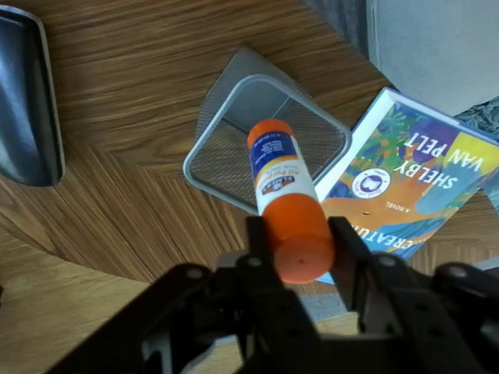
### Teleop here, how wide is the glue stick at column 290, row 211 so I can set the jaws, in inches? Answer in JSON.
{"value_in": 1.0}

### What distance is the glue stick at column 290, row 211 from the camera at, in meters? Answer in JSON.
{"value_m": 0.163}

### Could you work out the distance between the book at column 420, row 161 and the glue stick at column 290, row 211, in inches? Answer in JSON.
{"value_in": 11.5}

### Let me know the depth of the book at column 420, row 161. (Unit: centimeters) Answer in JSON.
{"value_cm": 40.0}

